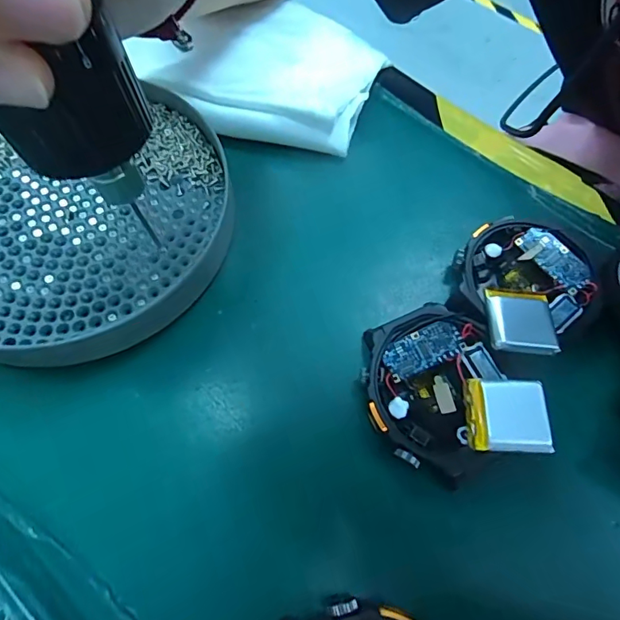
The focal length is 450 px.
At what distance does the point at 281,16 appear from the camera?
8.62 inches

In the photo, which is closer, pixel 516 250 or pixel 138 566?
pixel 138 566

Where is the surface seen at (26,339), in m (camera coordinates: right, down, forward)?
(-0.089, 0.009, 0.147)

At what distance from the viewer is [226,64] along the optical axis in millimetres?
195

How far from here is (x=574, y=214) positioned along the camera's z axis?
0.596 ft

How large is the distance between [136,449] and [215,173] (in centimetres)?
10.5

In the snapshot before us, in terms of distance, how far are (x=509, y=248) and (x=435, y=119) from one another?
74 millimetres

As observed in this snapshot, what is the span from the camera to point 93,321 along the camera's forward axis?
0.15m

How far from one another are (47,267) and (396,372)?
0.404ft

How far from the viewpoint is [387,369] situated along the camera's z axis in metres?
0.14

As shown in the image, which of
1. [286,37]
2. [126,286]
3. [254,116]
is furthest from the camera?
[286,37]

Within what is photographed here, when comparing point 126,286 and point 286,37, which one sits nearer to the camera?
point 126,286

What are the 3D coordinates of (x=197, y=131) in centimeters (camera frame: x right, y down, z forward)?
(-4.4, -7.0, 17.8)

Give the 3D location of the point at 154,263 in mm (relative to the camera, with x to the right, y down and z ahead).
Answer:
(-54, -17, 160)

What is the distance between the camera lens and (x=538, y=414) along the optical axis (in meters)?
0.13

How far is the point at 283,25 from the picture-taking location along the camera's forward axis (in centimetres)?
21.5

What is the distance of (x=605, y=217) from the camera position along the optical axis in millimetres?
181

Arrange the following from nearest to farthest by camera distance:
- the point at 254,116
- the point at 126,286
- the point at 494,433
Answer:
the point at 494,433 < the point at 126,286 < the point at 254,116

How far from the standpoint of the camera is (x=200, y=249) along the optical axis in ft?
0.53

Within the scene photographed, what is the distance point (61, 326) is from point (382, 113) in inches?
6.24

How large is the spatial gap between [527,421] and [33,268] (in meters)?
0.17
